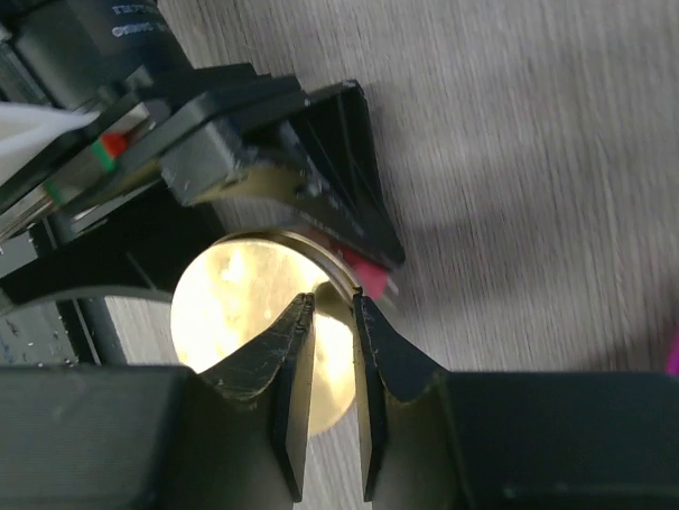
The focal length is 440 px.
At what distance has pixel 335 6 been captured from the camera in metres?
0.190

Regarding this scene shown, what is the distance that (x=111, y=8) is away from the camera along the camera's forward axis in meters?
0.128

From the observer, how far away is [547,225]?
0.189 metres

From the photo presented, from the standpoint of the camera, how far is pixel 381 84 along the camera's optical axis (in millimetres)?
193

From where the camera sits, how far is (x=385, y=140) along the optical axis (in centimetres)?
19.9

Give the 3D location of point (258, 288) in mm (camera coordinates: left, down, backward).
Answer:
(30, 12, -162)

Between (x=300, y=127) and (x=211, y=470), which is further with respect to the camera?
(x=300, y=127)

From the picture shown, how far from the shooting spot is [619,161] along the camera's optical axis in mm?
175

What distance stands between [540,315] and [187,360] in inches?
6.14

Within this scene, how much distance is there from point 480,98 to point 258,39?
105 mm

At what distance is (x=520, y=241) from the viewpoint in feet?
0.635

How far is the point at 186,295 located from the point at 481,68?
5.95 inches

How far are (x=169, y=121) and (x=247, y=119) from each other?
0.018 metres

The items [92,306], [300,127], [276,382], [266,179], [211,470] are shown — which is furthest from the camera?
[92,306]

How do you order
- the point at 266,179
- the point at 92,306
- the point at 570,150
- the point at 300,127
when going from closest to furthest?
the point at 266,179, the point at 300,127, the point at 570,150, the point at 92,306

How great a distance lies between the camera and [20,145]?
104 mm

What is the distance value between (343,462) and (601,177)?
20.0 centimetres

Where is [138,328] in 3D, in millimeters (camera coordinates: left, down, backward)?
(126, 46, -274)

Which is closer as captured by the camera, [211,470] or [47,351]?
[211,470]

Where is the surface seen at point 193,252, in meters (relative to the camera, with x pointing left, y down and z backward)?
(0.069, -0.001, -0.208)

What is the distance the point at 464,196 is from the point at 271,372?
5.56 inches

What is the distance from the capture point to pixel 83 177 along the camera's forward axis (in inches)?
4.33

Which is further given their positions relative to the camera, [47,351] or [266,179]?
[47,351]
